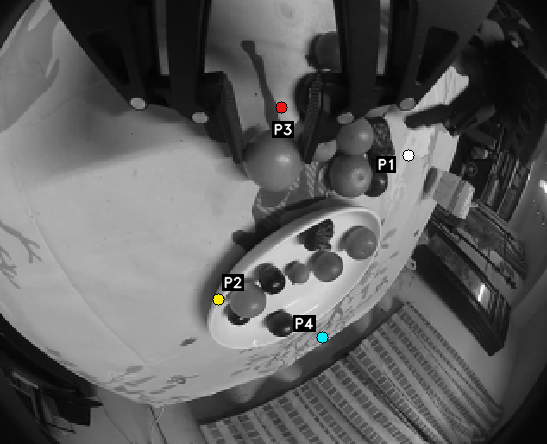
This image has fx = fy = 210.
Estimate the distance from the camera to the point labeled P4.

55.1 centimetres

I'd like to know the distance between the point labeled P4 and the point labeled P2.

53.8 centimetres

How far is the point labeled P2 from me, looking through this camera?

16.3 centimetres

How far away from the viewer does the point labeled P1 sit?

26.9 centimetres

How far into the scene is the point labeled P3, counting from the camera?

13.8 centimetres

